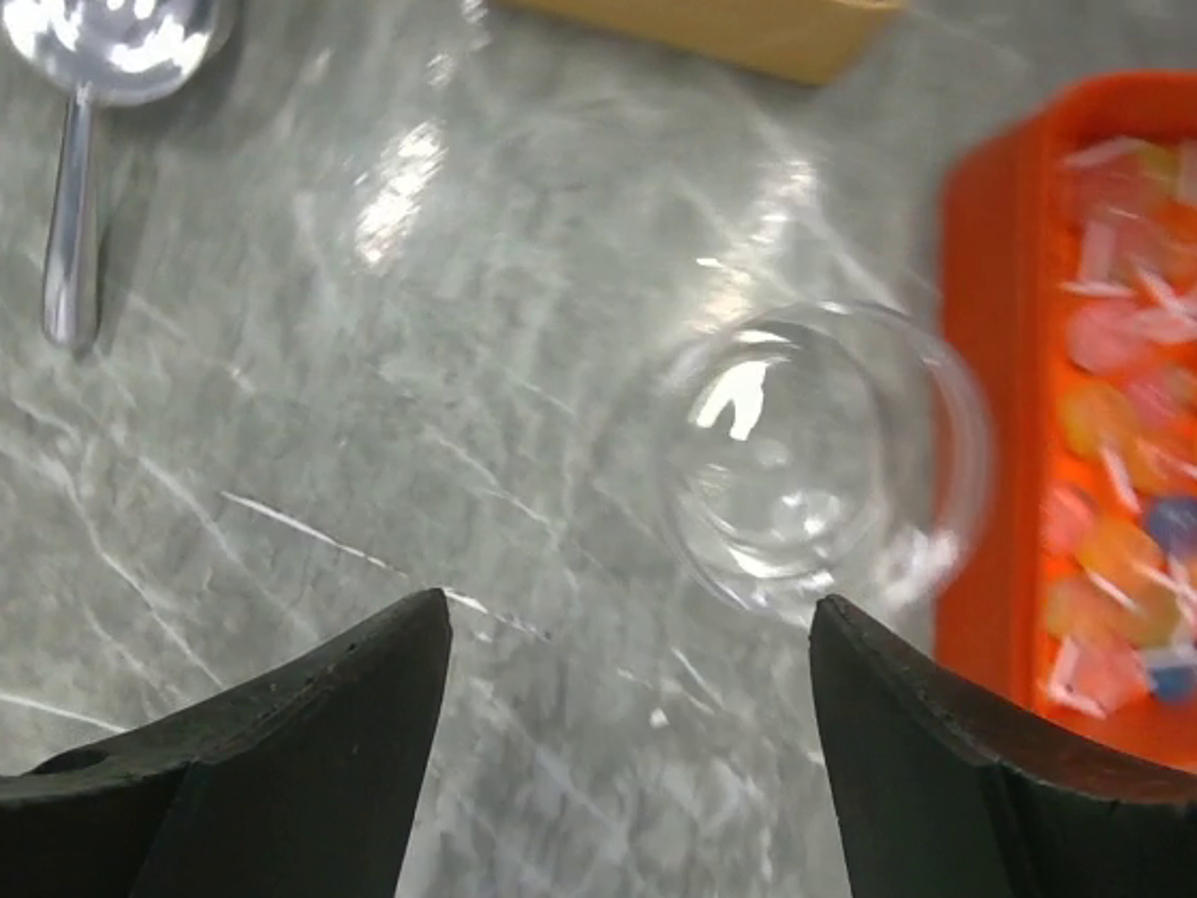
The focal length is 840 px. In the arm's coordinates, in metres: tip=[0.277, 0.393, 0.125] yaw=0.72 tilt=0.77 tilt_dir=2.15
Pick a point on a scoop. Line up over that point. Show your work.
Scoop: at (107, 52)
Going straight down, the gripper lands at: (589, 526)
Error right in the image ≈ -0.122 m
Error up in the image ≈ 0.126 m
Image right, in the arm's axes = (cos(yaw), sin(yaw)) = (cos(0.72), sin(0.72)) = (0.752, 0.659)
Image up, in the arm's axes = (-sin(yaw), cos(yaw)) = (-0.659, 0.752)
Move = error right · image right + error up · image up = -0.122 · (0.752, 0.659) + 0.126 · (-0.659, 0.752) = (-0.175, 0.014) m
Goal = tip + move = (0.277, 0.393) + (-0.175, 0.014) = (0.102, 0.407) m
Length of the move = √((-0.175)² + 0.014²) = 0.176 m
Lined up before moving (within 0.02 m)? 0.176 ≥ 0.02, so no
